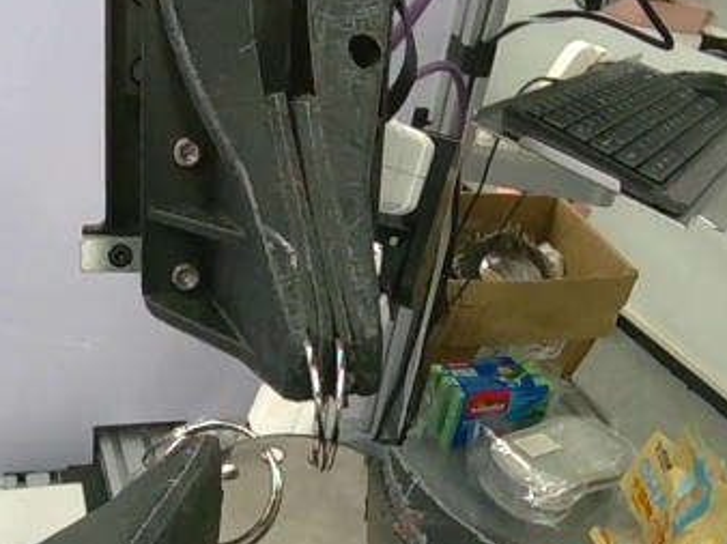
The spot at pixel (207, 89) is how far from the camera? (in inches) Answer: 7.1
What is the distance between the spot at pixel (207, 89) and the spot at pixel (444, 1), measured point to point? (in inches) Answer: 23.9
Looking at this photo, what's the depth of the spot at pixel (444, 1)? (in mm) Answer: 749
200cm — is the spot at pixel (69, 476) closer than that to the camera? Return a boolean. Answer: True
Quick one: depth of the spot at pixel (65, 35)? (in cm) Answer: 63.7
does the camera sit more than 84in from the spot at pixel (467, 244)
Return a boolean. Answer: False
